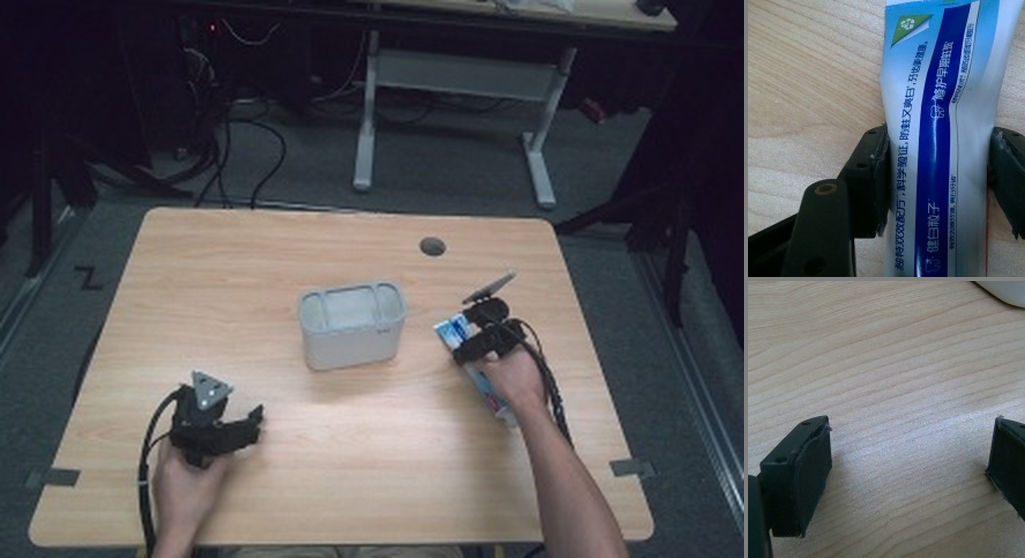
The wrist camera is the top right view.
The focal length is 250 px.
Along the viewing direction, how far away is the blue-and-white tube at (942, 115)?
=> 3.3 inches.
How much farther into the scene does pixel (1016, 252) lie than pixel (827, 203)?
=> Around 1.5 inches, I think.
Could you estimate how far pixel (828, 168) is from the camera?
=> I'd say 4.6 inches.
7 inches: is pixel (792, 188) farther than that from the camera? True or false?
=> false
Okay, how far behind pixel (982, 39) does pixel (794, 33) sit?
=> It's 1.3 inches farther away.
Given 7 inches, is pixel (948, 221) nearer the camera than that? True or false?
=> true
